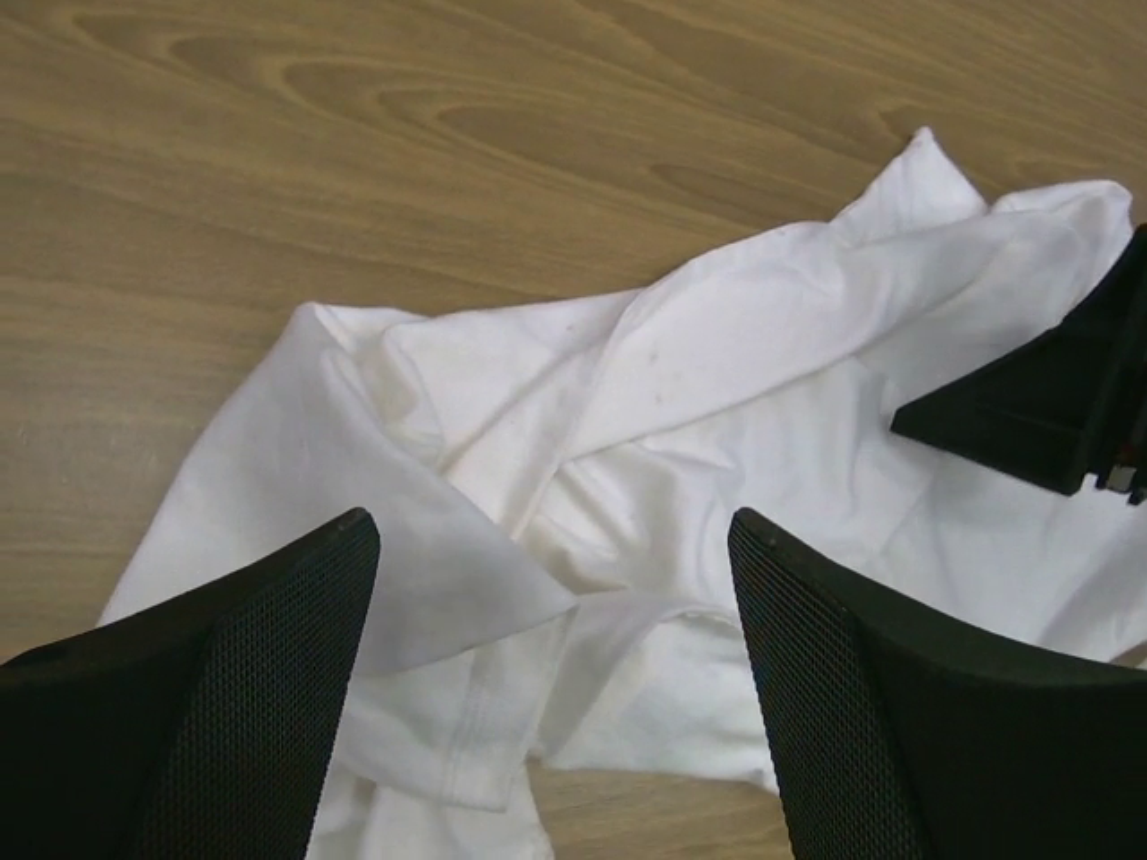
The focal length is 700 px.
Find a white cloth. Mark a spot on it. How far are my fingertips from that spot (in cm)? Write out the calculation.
Where the fingertips would meet: pixel (548, 527), depth ≈ 14.9 cm
White cloth: pixel (551, 461), depth ≈ 25.3 cm
Forward = object depth − fingertip depth = 25.3 − 14.9 = 10.4 cm
Right of the fingertips ≈ -0.3 cm
Down from the fingertips ≈ -1.1 cm
Straight-line distance = √(forward² + right² + down²) = √(10.4² + (-0.3)² + (-1.1)²) = 10.5 cm
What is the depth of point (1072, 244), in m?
0.36
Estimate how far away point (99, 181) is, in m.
0.23
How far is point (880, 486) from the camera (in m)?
0.34
